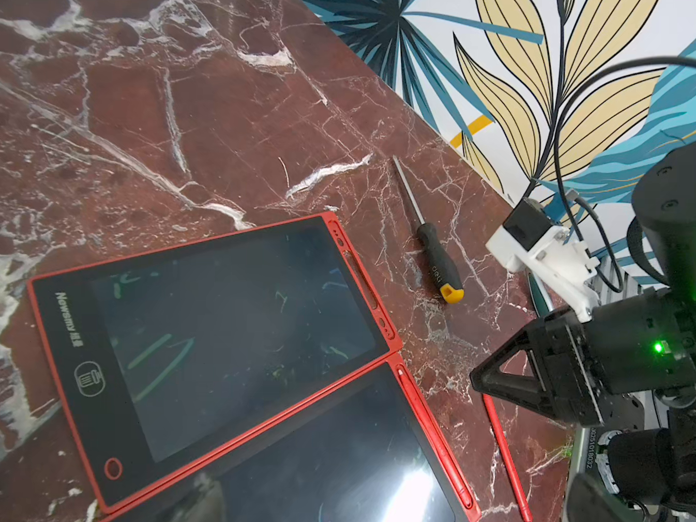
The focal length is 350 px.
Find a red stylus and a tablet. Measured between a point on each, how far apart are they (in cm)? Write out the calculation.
Red stylus: pixel (501, 443), depth ~ 32.8 cm
Tablet: pixel (197, 338), depth ~ 24.7 cm
Gap across the image ~ 26.1 cm
Depth gap = 32.8 - 24.7 = 8.1 cm
Straight-line distance = sqrt(gap across the image**2 + depth gap**2) = sqrt(26.1**2 + 8.1**2) = 27.3 cm
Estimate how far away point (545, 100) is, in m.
0.468
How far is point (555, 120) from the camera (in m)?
0.478
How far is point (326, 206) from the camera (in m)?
0.350
